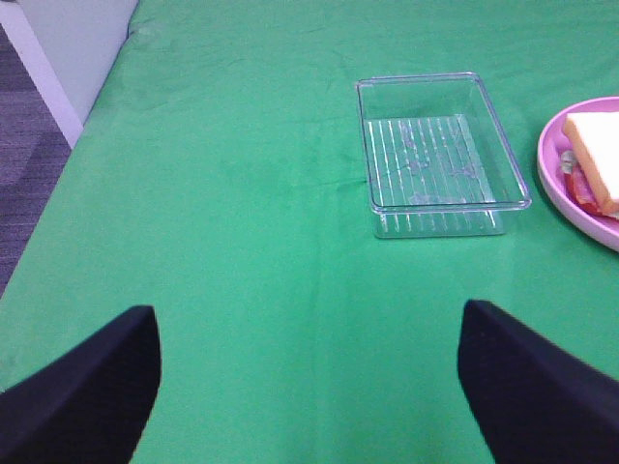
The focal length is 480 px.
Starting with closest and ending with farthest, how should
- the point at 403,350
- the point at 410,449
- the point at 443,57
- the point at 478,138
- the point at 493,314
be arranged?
the point at 493,314, the point at 410,449, the point at 403,350, the point at 478,138, the point at 443,57

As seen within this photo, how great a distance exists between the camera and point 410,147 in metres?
0.517

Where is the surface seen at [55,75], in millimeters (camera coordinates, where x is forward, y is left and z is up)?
(530, 277, 149)

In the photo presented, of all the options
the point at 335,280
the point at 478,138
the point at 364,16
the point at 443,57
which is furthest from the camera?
the point at 364,16

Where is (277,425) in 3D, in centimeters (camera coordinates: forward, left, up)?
(33.8, 2.2, -15.1)

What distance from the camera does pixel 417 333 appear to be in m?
0.379

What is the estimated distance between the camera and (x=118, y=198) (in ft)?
1.597

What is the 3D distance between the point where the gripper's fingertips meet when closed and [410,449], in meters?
0.252

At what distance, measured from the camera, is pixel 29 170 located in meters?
1.762

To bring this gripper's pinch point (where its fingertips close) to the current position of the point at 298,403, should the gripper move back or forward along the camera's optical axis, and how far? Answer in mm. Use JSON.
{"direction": "forward", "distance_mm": 227}

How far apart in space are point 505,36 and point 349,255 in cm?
42.2

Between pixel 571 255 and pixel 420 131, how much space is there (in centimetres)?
19.9

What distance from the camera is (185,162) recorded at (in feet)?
1.695

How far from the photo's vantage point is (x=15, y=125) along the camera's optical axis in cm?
193.9

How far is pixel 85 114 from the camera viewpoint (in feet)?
1.905

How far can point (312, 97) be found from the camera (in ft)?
1.912

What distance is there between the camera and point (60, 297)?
0.414 meters

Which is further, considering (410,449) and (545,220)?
(545,220)

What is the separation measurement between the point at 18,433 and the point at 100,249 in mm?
408

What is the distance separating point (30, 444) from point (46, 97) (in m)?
0.569

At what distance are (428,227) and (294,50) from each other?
349mm

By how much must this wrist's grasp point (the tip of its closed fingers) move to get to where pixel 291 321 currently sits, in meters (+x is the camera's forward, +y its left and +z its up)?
(0.269, 0.013, -0.058)

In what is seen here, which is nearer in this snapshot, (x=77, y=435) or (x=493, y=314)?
(x=77, y=435)

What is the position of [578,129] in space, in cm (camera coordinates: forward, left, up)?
(44.6, -25.1, 7.6)

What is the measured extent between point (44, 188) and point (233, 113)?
140.6 centimetres

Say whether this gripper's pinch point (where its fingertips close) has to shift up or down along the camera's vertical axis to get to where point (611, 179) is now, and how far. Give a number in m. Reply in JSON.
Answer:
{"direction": "up", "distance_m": 0.058}

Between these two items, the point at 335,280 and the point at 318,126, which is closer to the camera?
the point at 335,280
